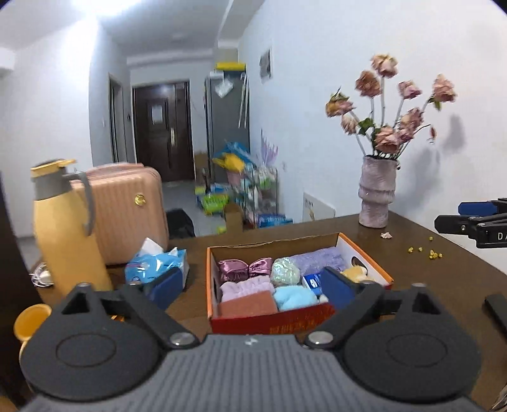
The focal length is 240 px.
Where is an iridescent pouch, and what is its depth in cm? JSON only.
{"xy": [285, 273], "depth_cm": 44.7}
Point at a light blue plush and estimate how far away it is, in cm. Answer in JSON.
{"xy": [293, 298], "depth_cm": 39.7}
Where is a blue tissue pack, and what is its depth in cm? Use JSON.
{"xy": [312, 280], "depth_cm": 44.5}
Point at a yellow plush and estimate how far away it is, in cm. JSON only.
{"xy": [355, 273], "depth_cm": 42.7}
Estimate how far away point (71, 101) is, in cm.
187.1
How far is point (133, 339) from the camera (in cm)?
5.3
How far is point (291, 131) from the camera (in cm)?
181.6
